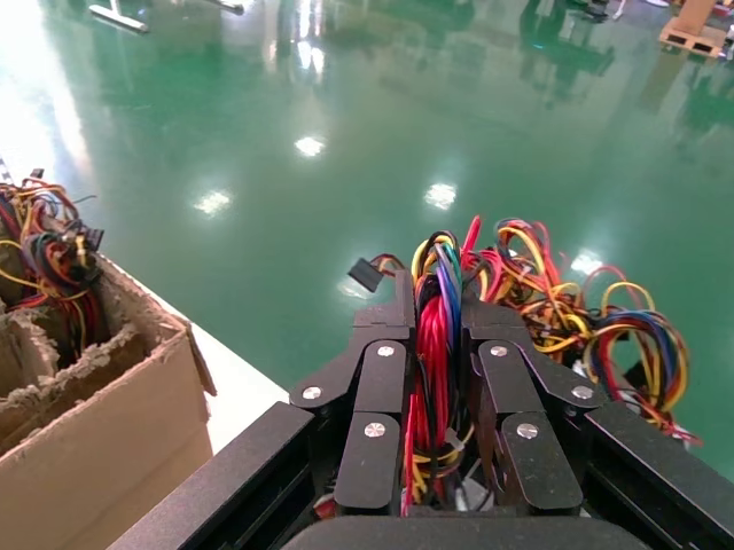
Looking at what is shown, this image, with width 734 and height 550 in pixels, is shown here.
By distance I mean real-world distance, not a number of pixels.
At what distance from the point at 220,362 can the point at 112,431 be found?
321mm

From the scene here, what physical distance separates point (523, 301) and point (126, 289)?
382 millimetres

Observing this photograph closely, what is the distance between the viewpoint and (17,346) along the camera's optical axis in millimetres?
504

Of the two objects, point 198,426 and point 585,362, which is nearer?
point 585,362

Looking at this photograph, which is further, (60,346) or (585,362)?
(60,346)

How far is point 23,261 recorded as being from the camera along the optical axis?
0.560 metres

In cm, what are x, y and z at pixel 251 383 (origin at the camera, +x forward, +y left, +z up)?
(73.1, 16.5, -15.6)

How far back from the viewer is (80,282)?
500 millimetres

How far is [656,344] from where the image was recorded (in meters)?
0.323

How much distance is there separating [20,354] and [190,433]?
182 millimetres

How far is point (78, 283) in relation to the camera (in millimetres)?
497

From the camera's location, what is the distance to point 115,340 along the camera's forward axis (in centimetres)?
47.8

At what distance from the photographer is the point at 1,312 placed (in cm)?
48.9

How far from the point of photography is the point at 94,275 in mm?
511

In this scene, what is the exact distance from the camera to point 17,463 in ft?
1.206

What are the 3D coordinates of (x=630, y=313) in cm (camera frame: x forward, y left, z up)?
(32.5, -17.7, -2.6)

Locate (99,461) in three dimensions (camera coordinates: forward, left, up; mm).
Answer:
(429, 223, -156)

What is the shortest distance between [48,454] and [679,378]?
18.05 inches

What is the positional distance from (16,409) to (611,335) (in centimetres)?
47.3

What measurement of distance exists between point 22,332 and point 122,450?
0.152 meters
